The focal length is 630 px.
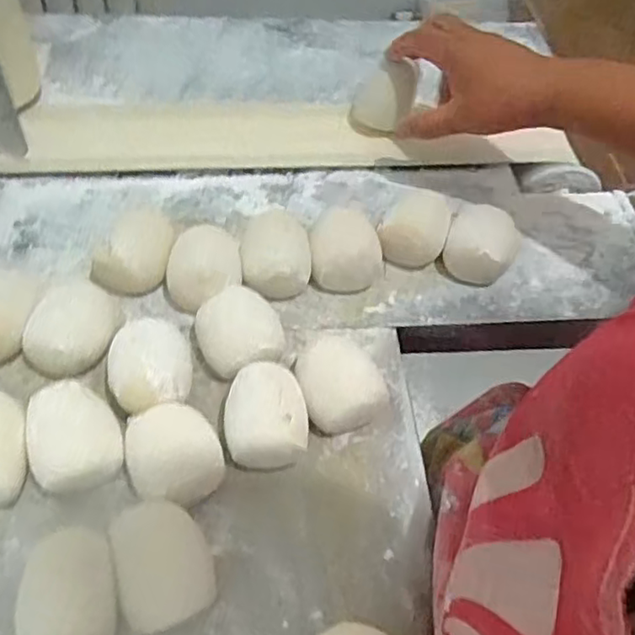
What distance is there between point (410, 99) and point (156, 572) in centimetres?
43.0

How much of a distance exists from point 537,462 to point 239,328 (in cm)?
19.8

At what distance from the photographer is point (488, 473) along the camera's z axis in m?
0.33

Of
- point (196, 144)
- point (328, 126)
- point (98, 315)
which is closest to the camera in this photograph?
point (98, 315)

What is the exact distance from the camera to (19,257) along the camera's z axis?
47.0 cm

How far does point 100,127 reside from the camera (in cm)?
55.2

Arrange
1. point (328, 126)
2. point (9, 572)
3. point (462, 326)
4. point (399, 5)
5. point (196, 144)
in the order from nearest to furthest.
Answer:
1. point (9, 572)
2. point (462, 326)
3. point (196, 144)
4. point (328, 126)
5. point (399, 5)

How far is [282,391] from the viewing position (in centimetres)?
39.1

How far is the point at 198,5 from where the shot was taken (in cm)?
124.2

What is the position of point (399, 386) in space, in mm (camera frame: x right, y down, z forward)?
(57, 49, 443)

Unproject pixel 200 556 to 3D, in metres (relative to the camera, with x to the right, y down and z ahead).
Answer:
(-0.066, 0.133, 0.346)

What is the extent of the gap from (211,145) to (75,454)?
294mm

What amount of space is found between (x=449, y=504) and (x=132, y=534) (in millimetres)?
186

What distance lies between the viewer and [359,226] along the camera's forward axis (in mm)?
492

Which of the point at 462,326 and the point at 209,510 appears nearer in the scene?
the point at 209,510

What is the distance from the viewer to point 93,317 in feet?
1.34

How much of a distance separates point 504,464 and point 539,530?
0.134ft

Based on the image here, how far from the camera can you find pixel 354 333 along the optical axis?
468 millimetres

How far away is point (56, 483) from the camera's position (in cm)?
35.6

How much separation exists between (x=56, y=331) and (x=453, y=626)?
28.7cm

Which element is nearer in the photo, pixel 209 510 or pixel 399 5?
pixel 209 510

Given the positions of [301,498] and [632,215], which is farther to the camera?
[632,215]

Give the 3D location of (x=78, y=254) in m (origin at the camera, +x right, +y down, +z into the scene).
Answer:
(-0.184, -0.048, 0.479)
